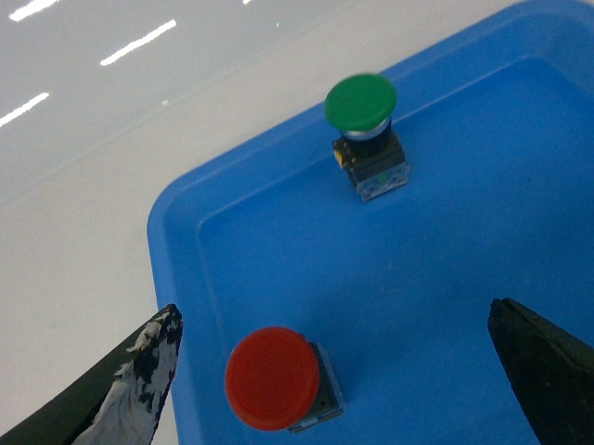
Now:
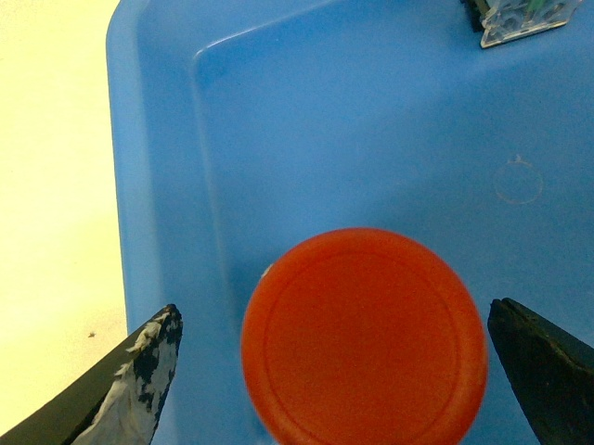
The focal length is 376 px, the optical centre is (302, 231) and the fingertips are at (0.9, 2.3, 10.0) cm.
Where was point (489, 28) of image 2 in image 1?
[362, 193]
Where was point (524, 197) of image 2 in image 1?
[397, 287]
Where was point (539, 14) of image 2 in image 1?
[388, 181]
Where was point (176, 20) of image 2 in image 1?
[187, 207]
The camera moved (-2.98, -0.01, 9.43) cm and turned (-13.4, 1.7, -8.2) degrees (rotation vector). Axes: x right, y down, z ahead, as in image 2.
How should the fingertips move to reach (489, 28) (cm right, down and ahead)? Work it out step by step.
In image 1: (362, 193)
Lens distortion: small
Corrected for the turn = (362, 193) rotated by (13.4, -1.7, 8.2) degrees = (365, 110)
Parallax in x = 365 - 489 = -124 px
Pixels from centre = 365 - 302 = 63 px
Depth = (focal length · move right - pixels from centre · move ahead) / parallax = (376 · (-2.98) - 63 · 9.43) / (-124) = (-1120.48 - 594.09) / (-124) = -1714.57 / (-124) = 13.8 cm
Right of the camera ≈ 7.0 cm
Down from the camera ≈ -7.6 cm
From the fingertips = (right, down, depth) - fingertips = (7.0, -7.6, 13.8) - (0.9, 2.3, 10.0) = (6.1, -9.9, 3.8) cm
If I closed now, would that point be between the fingertips? no
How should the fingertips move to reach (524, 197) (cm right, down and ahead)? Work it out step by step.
In image 1: (397, 287)
Lens distortion: small
Corrected for the turn = (397, 287) rotated by (13.4, -1.7, 8.2) degrees = (382, 211)
Parallax in x = 382 - 524 = -142 px
Pixels from centre = 382 - 302 = 80 px
Depth = (focal length · move right - pixels from centre · move ahead) / parallax = (376 · (-2.98) - 80 · 9.43) / (-142) = (-1120.48 - 754.4) / (-142) = -1874.88 / (-142) = 13.2 cm
Right of the camera ≈ 7.9 cm
Down from the camera ≈ -1.3 cm
From the fingertips = (right, down, depth) - fingertips = (7.9, -1.3, 13.2) - (0.9, 2.3, 10.0) = (7.0, -3.6, 3.2) cm
If I closed now, would that point be between the fingertips? no
